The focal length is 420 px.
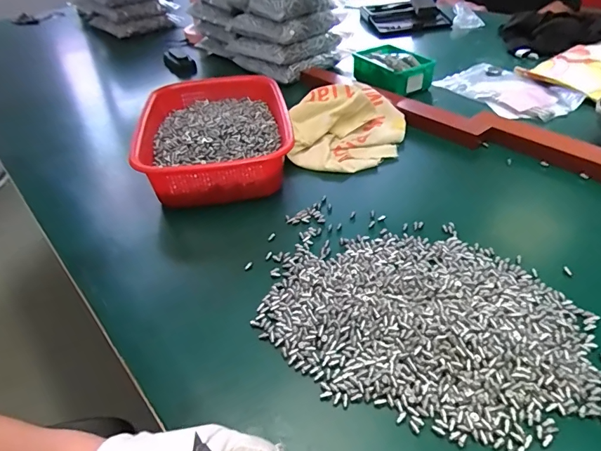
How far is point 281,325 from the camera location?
15.32 inches

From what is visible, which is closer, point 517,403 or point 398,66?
point 517,403

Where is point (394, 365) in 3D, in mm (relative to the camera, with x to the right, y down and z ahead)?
(79, 117, 348)

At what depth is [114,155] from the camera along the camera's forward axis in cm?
67.1

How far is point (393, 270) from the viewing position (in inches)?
17.09

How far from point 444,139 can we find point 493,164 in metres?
0.088

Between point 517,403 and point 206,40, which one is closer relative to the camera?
point 517,403

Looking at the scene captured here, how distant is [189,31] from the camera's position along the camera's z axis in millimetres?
1037

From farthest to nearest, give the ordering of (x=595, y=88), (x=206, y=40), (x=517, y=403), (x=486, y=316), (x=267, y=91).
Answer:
(x=206, y=40)
(x=595, y=88)
(x=267, y=91)
(x=486, y=316)
(x=517, y=403)

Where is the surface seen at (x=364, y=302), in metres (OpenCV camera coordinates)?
(0.061, 0.073, 0.394)

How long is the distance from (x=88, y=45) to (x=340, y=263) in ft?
3.636

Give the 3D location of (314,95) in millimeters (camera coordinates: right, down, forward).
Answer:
(22, -201, 645)

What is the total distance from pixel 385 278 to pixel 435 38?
35.66 inches

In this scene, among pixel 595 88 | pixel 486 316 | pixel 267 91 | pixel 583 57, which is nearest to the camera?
pixel 486 316

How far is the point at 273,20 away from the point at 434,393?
0.712 metres

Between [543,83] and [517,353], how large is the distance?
643mm

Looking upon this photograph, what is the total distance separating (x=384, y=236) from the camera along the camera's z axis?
48.1 centimetres

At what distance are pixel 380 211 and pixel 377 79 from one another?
0.385m

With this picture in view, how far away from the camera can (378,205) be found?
20.72 inches

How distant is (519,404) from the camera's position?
0.322 meters

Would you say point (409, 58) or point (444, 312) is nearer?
point (444, 312)

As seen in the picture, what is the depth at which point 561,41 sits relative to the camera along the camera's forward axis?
0.931 metres

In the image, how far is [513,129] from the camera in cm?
62.7
